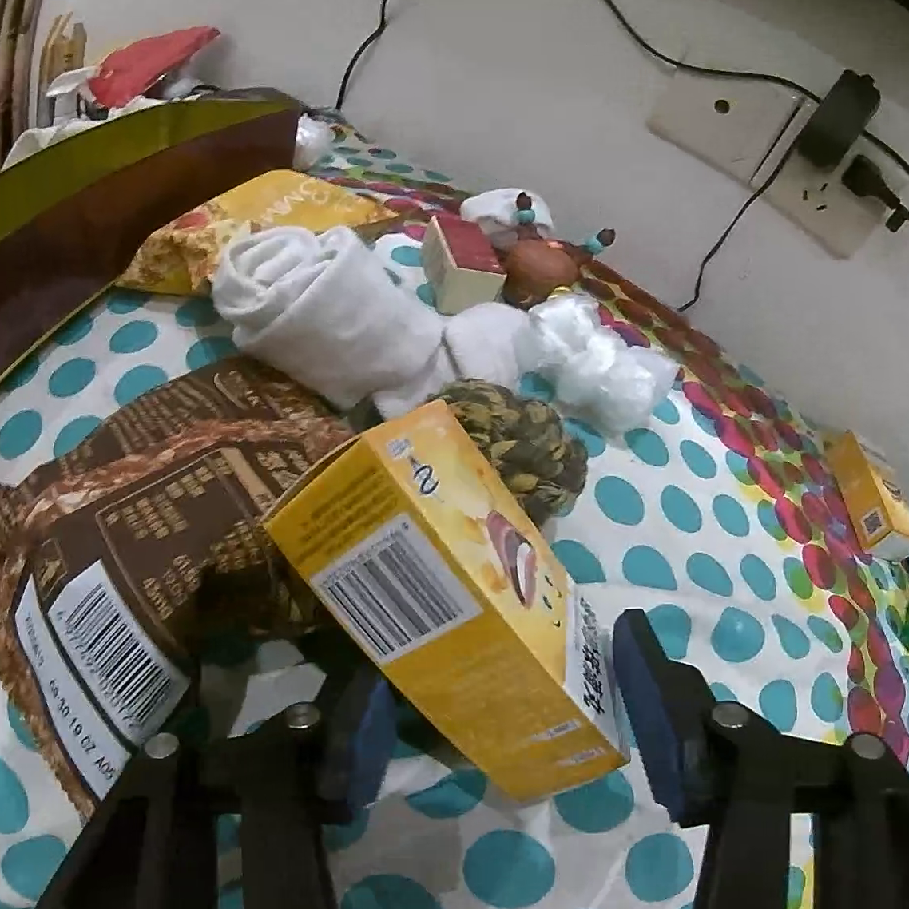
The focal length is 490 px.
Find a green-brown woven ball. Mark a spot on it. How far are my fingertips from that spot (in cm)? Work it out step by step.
Where the fingertips would meet: at (518, 631), depth ≈ 12.9 cm
Green-brown woven ball: at (515, 430), depth ≈ 14.1 cm
Forward = object depth - fingertip depth = 14.1 - 12.9 = 1.2 cm
Right of the fingertips ≈ -0.1 cm
Down from the fingertips ≈ -5.5 cm
Distance = √(forward² + right² + down²) = √(1.2² + (-0.1)² + (-5.5)²) = 5.6 cm
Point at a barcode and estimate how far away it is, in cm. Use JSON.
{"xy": [435, 585], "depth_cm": 8.4}
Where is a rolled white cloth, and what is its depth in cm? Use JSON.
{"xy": [332, 311], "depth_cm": 13.4}
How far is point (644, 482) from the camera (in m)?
0.219
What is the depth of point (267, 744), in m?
0.068
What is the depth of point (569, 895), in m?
0.107
